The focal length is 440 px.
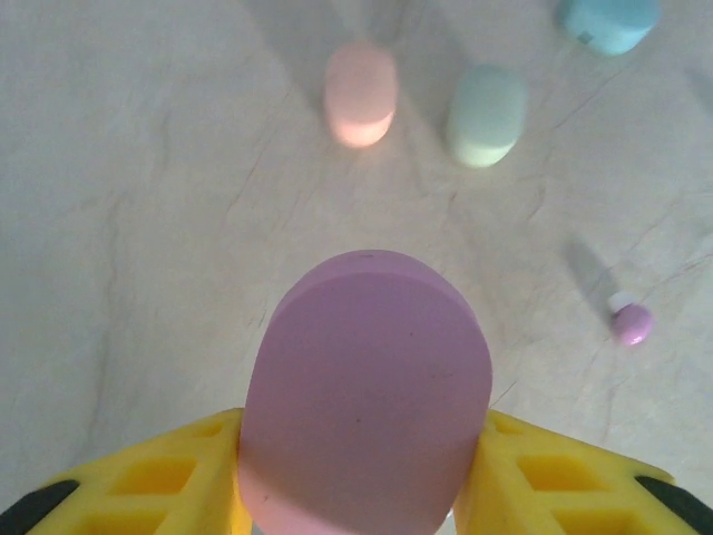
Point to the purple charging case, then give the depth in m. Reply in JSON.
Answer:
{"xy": [365, 390], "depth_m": 0.072}

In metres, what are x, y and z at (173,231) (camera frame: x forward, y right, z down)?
(0.234, -0.095, -0.020)

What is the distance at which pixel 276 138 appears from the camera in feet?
0.841

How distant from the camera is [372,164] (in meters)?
0.254

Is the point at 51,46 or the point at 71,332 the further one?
the point at 51,46

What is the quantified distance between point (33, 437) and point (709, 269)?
36.0 cm

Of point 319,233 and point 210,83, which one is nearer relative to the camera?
point 319,233

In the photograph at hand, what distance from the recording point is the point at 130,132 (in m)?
0.252

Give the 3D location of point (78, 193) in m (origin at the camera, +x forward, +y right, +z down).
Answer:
(0.238, -0.149, -0.041)

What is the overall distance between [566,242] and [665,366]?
81mm

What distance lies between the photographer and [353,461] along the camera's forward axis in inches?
2.86

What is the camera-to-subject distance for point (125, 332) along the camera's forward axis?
0.706ft

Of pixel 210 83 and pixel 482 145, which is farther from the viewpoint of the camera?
pixel 210 83

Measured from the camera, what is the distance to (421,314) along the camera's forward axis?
72mm

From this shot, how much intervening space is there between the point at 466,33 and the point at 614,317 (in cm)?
20.4

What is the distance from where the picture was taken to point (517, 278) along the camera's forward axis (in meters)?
0.237

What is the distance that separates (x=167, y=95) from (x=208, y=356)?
160mm

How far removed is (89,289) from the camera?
221 mm
